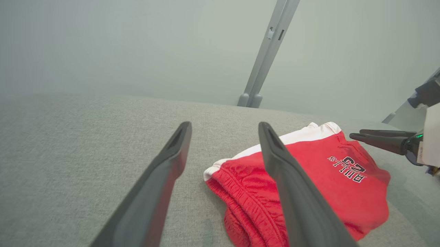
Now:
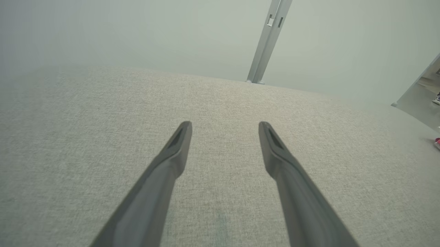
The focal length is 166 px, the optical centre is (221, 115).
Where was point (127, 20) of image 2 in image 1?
[110, 31]
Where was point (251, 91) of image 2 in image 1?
[248, 126]
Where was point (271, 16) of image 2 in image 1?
[271, 29]
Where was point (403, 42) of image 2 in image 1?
[405, 56]
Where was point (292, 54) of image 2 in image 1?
[291, 68]
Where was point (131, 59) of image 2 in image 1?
[117, 72]
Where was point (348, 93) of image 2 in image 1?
[347, 106]
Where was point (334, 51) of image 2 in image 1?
[335, 65]
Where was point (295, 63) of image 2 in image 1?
[294, 77]
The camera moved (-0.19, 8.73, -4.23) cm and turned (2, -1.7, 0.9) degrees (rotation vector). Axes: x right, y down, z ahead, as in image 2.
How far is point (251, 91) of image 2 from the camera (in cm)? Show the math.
Same point in image 1: (248, 126)
Lens distortion: small
Without the rotation = (248, 126) rotated by (-2, 1.7, -0.9) degrees = (253, 131)
Shift in y = 131 − 91 = 40 px
Pixels from centre = 131 − 115 = 16 px
Depth = (focal length × move down − pixels from centre × move ahead) / shift = (166 × 8.73 − 16 × (-4.23)) / 40 = (1449.18 − (-67.68)) / 40 = 1516.86 / 40 = 37.9 cm
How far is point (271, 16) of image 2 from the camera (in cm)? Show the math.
Same point in image 1: (271, 29)
Lens distortion: small
Without the rotation = (271, 29) rotated by (-2, 1.7, -0.9) degrees = (274, 35)
Shift in y = 35 − 16 = 19 px
Pixels from centre = 35 − 115 = -80 px
Depth = (focal length × move down − pixels from centre × move ahead) / shift = (166 × 8.73 − (-80) × (-4.23)) / 19 = (1449.18 − 338.4) / 19 = 1110.78 / 19 = 58.5 cm
